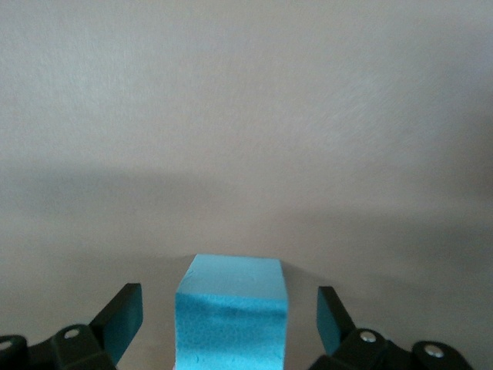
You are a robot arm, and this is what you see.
the light blue block seen at x=229, y=298 vertical alignment error from the tool axis, hand camera:
0.8 cm up
distance camera to the light blue block seen at x=229, y=298:
14.9 cm
